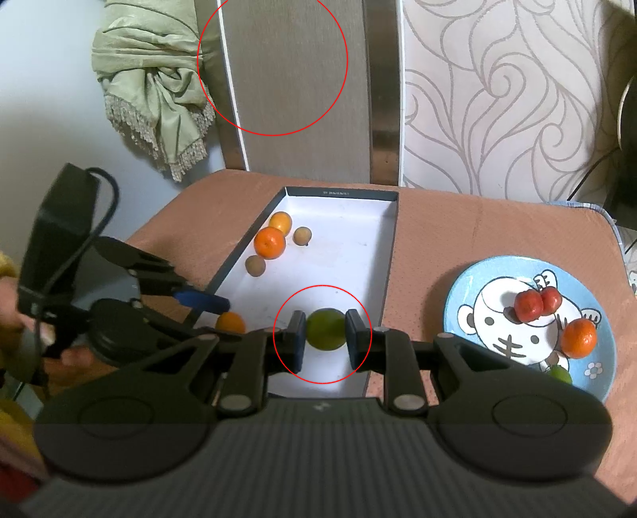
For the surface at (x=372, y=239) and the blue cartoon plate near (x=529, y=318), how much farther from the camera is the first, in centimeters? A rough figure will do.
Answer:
Around 14 cm deeper.
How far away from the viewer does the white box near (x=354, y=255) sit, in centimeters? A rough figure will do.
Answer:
36 cm, roughly.
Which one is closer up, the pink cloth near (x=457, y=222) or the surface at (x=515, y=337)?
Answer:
Closer: the surface at (x=515, y=337)
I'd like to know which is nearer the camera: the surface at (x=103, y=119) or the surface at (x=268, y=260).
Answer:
It looks like the surface at (x=268, y=260) is nearer.
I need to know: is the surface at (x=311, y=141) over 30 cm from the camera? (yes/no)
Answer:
yes
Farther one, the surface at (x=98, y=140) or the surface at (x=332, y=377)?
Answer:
I'd go with the surface at (x=98, y=140).
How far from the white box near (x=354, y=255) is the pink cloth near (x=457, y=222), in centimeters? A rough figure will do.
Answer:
~17 cm
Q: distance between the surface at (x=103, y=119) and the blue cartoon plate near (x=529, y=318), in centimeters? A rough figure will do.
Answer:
approx 79 cm
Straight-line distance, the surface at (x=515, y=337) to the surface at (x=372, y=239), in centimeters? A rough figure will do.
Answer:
I get 22 cm.
